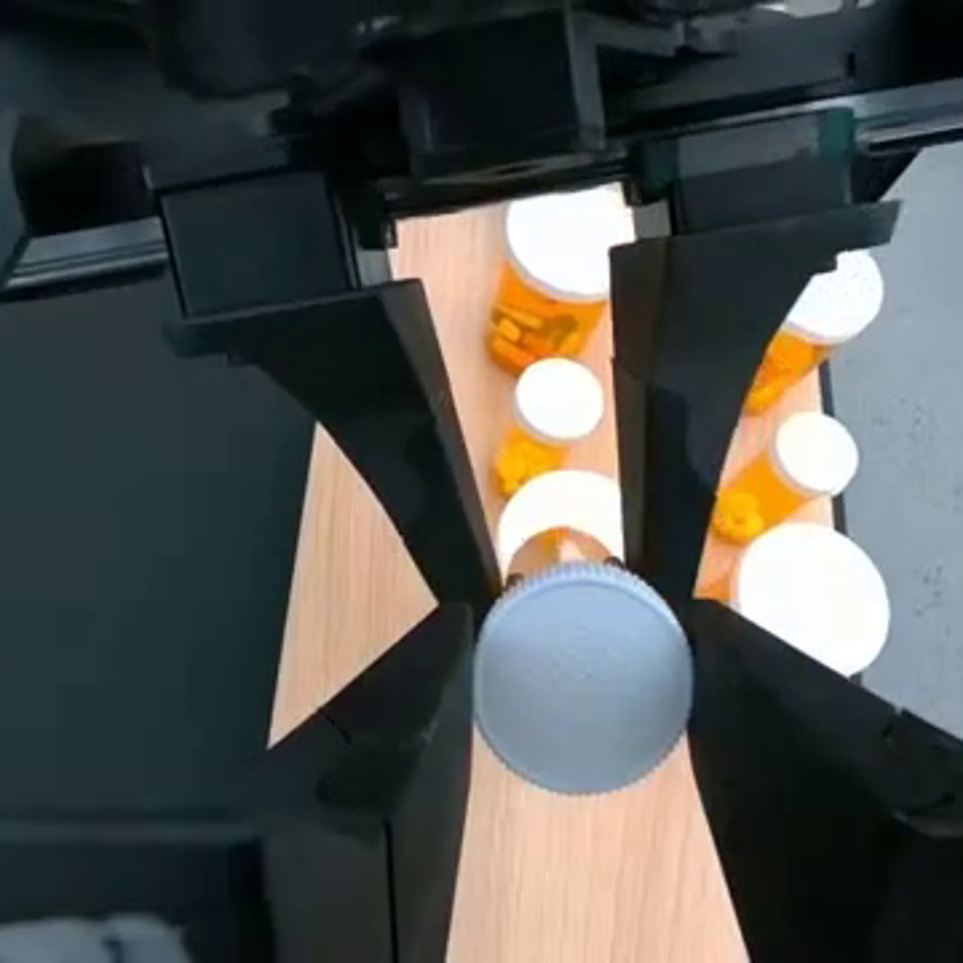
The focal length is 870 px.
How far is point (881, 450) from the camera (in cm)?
141.7
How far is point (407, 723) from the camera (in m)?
0.071
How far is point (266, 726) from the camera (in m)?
0.311
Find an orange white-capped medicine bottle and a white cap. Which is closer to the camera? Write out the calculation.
Orange white-capped medicine bottle: pixel (571, 226), depth ~ 28.1 cm
White cap: pixel (581, 670), depth ~ 10.1 cm
Depths: 10.1 < 28.1
Closer to the camera: white cap
